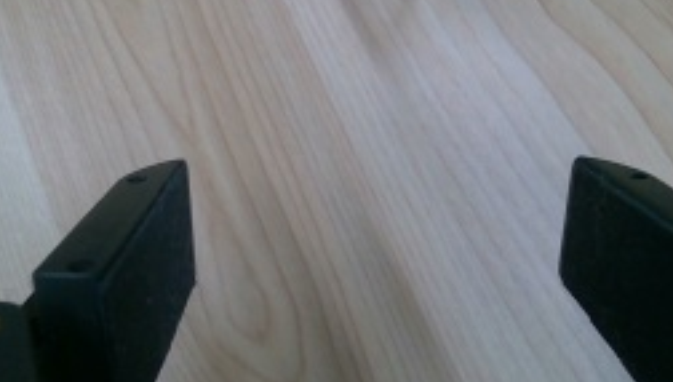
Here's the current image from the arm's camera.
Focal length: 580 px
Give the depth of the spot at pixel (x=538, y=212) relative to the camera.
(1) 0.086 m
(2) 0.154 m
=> (2) 0.154 m
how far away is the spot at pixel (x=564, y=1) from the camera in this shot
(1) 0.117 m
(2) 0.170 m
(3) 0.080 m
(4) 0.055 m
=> (2) 0.170 m
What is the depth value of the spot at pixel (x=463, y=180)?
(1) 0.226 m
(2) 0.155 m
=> (2) 0.155 m
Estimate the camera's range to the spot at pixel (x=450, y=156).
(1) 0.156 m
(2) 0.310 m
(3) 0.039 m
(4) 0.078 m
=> (1) 0.156 m
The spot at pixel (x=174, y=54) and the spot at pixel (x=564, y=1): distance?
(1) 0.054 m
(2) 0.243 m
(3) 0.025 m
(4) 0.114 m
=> (4) 0.114 m
